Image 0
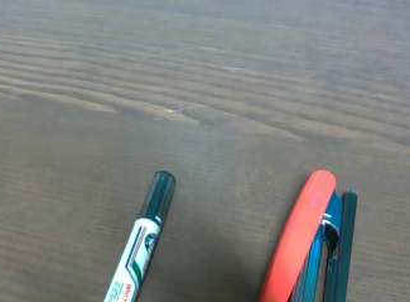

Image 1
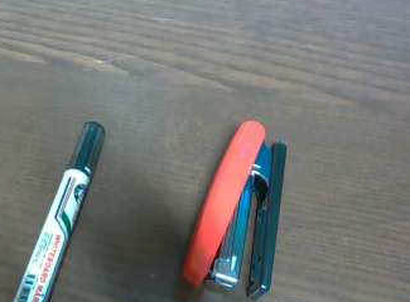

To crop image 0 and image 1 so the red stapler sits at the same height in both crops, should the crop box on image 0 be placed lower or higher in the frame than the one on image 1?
Lower

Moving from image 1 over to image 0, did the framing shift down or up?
Up

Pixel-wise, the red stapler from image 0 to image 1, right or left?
Left

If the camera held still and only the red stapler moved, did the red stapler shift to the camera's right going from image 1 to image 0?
Yes

